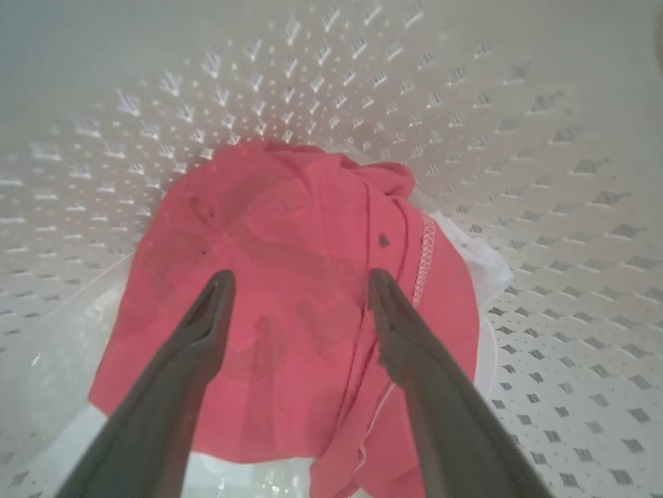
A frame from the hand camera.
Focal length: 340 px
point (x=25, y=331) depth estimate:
14 centimetres.
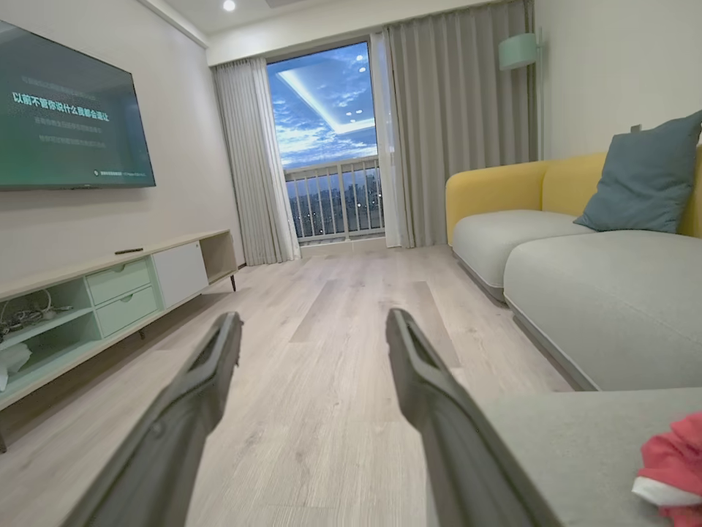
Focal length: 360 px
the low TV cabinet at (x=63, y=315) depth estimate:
127 centimetres.
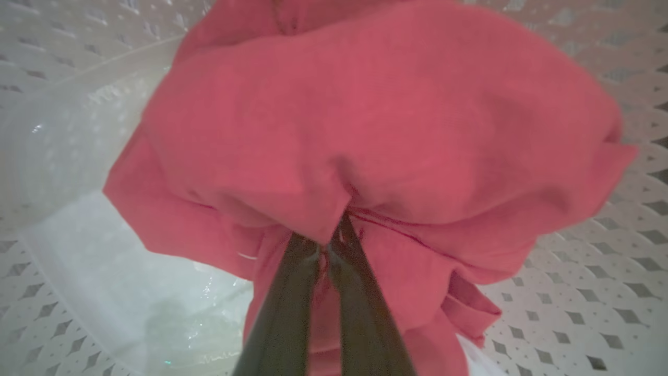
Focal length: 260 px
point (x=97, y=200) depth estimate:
13 centimetres.
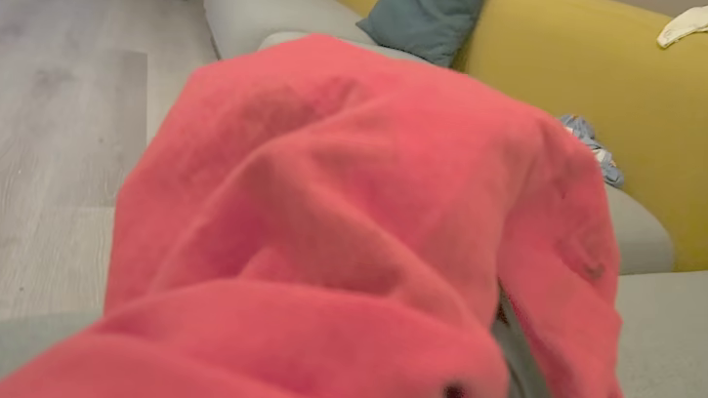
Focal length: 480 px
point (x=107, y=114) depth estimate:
150 centimetres.
